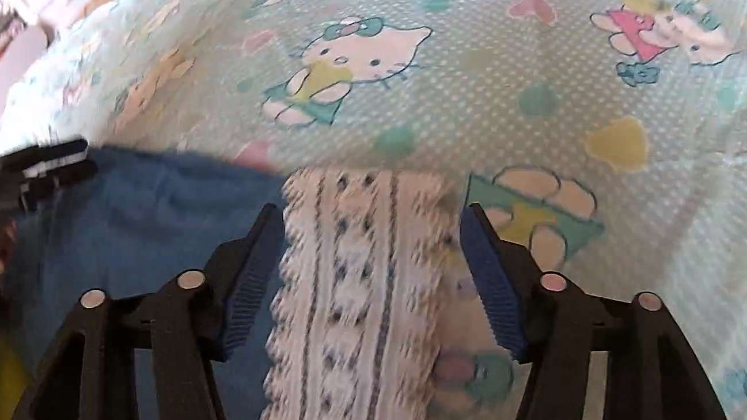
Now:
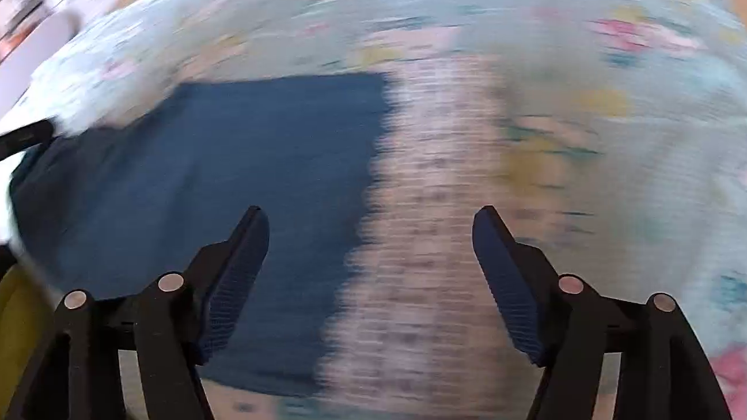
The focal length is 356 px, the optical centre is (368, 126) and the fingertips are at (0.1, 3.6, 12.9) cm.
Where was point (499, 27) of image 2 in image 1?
[480, 28]
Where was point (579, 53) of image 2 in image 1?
[581, 66]
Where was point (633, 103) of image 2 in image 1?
[649, 143]
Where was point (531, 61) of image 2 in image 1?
[523, 81]
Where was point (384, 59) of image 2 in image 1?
[334, 81]
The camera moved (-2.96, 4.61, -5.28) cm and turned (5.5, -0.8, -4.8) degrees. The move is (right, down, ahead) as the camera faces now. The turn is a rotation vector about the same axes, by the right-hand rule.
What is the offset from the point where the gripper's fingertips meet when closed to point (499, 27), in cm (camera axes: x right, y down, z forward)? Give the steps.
Same point in image 1: (480, 28)
Lens distortion: too large to triangulate
Depth ≈ 27.6 cm
Right of the camera ≈ 11.0 cm
Down from the camera ≈ -8.3 cm
From the fingertips = (right, down, depth) − fingertips = (11.0, -8.3, 27.6) − (0.1, 3.6, 12.9) = (10.9, -11.9, 14.7) cm
Would closing now pinch that exact spot? no
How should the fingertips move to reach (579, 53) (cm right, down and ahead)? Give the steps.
Same point in image 1: (581, 66)
Lens distortion: too large to triangulate
Depth ≈ 23.0 cm
Right of the camera ≈ 15.9 cm
Down from the camera ≈ -5.5 cm
From the fingertips = (right, down, depth) − fingertips = (15.9, -5.5, 23.0) − (0.1, 3.6, 12.9) = (15.8, -9.1, 10.1) cm
Would closing now pinch that exact spot? no
